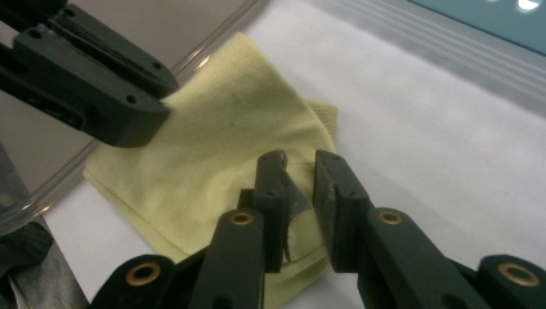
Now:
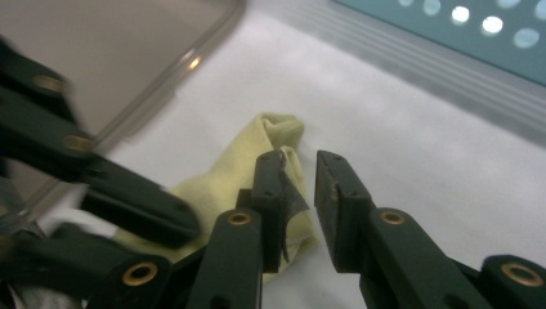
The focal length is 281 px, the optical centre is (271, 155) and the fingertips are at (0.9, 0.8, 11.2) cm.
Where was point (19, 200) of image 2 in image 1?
[25, 191]
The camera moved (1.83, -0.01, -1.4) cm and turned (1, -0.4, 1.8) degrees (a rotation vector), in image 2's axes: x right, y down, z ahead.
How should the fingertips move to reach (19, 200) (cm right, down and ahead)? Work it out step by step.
Match in image 1: (25, 191)
Lens distortion: small
With the camera's turn undone = (25, 191) rotated by (-1, 0.4, -1.8) degrees = (29, 203)
Shift in x = 29 - 19 = 10 px
Pixels from centre = 29 - 271 = -242 px
Depth = (focal length × move right - pixels from centre × move ahead) / shift = (281 × 1.83 - (-242) × (-1.4)) / 10 = (514.23 - 338.8) / 10 = 175.43 / 10 = 17.5 cm
Right of the camera ≈ -15.9 cm
Down from the camera ≈ 2.8 cm
Offset = (right, down, depth) - fingertips = (-15.9, 2.8, 17.5) - (0.9, 0.8, 11.2) = (-16.8, 2.0, 6.3) cm
Between the fingers? no
